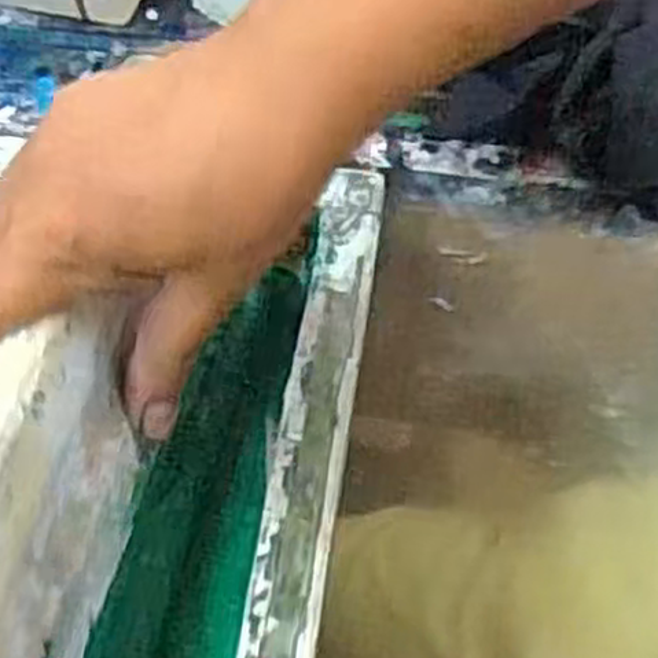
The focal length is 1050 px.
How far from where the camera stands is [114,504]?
1.142 ft

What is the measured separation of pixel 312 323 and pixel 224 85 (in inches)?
5.41

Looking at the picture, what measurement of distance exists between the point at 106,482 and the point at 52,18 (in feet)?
1.035

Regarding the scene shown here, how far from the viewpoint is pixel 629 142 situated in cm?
52.9

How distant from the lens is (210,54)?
0.312m

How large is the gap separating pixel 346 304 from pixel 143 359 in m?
0.101

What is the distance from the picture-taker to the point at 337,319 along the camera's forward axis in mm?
420

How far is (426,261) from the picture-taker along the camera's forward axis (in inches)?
19.23

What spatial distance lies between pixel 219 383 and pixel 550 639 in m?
0.231

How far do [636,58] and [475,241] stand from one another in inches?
5.33

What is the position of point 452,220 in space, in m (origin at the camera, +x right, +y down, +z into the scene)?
(0.057, -0.052, 0.505)

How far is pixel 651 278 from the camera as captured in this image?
48.9cm

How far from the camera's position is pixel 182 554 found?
0.384 metres

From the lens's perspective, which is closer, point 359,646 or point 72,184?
point 72,184

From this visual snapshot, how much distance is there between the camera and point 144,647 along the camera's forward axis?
0.363 metres

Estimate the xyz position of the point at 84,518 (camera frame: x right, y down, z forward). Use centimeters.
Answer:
(-8.0, 6.2, 33.4)

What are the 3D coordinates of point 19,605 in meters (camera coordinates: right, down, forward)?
(-0.094, 0.084, 0.309)

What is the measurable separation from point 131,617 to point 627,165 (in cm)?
32.2

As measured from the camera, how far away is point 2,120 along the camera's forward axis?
53.3cm
